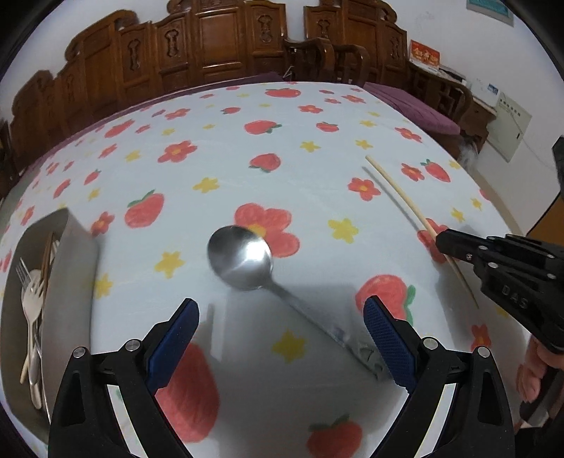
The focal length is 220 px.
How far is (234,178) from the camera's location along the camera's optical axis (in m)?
0.216

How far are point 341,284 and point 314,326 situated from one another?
3.7 cm

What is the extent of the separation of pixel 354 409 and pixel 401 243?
0.141m

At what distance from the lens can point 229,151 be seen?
248mm

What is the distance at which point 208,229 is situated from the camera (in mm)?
178

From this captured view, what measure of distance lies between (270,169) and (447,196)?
0.751 feet

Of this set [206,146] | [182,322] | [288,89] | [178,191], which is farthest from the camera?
[288,89]

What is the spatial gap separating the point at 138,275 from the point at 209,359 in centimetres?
9.2

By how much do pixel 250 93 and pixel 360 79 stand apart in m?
0.413

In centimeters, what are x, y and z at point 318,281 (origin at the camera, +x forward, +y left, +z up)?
(15.3, -2.7, -3.0)

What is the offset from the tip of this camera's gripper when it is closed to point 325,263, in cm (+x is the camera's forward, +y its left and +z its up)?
(3.1, -3.4, 1.6)

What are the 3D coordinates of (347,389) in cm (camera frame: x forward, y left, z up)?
(10.8, -4.2, -9.5)

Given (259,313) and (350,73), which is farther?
(350,73)

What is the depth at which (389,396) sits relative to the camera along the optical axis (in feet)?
0.337

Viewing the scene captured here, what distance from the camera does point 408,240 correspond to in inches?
6.93

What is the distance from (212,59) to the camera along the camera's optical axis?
30.25 inches

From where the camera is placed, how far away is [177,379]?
108mm

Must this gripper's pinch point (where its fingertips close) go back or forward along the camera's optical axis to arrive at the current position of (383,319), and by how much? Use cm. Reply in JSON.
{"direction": "back", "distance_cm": 4.1}

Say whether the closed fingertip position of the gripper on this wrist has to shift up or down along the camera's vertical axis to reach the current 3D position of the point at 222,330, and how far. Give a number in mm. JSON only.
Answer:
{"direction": "down", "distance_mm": 26}

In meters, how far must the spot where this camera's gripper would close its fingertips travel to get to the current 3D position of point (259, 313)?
0.022

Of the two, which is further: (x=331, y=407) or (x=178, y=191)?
(x=178, y=191)

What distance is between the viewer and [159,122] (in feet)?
1.059

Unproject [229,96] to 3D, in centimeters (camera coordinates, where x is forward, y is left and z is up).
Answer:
(38.7, 11.3, 31.3)

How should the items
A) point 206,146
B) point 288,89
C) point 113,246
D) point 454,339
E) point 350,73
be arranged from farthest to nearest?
point 350,73 > point 288,89 > point 206,146 > point 113,246 > point 454,339

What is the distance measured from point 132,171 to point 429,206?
0.374m

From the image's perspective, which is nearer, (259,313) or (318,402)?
(318,402)

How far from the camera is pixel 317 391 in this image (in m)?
0.109
